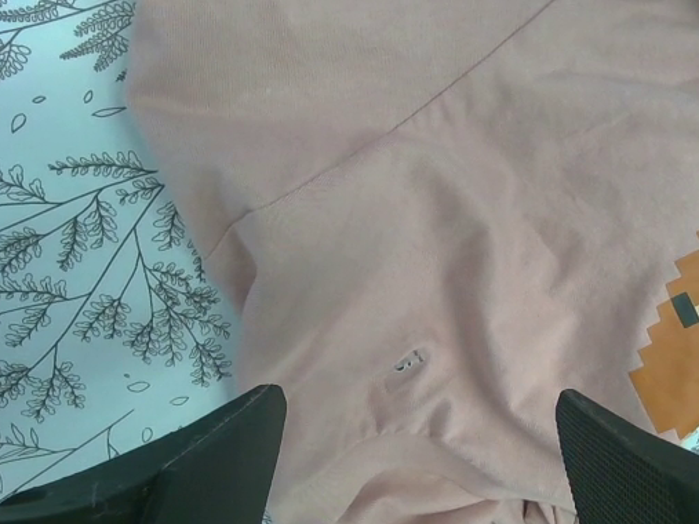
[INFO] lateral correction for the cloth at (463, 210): Right
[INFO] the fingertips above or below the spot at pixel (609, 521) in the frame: Above
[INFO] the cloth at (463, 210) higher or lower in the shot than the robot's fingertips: Higher
